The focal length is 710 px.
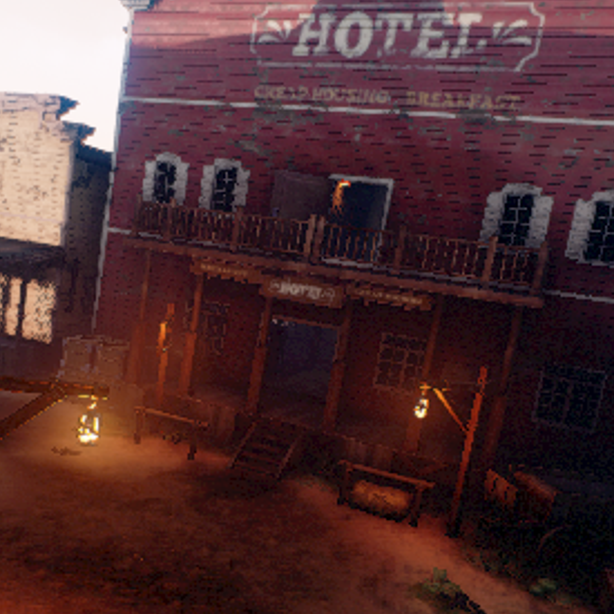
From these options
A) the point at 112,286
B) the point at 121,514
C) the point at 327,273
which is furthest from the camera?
the point at 112,286

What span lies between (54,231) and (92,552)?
587 inches

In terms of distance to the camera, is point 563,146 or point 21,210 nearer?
point 563,146

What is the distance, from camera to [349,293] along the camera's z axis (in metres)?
16.6

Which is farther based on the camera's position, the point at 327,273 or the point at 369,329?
the point at 369,329

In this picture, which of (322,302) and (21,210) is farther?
(21,210)

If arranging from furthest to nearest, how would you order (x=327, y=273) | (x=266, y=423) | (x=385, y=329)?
(x=385, y=329), (x=266, y=423), (x=327, y=273)

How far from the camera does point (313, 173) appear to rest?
2025 cm

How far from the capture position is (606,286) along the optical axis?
707 inches

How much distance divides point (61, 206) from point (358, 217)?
1093 centimetres

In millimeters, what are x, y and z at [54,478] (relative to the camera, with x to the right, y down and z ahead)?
(-4958, 3361, 13206)

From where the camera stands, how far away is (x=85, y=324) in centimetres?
2460

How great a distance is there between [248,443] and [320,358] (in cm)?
1483

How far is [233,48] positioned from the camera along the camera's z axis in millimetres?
21016

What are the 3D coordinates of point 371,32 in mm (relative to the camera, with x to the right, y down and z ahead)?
(1529, -7101, 19772)

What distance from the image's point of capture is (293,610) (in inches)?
386

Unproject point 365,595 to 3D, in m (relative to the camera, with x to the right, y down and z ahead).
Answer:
(0.84, 4.41, 10.76)

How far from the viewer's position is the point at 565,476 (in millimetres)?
14260

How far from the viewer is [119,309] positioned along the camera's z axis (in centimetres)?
2224

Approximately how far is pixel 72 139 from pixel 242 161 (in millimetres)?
5937

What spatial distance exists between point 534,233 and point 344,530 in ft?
29.8

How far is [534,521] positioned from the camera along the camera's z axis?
1267 cm

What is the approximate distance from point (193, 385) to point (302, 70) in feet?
30.0
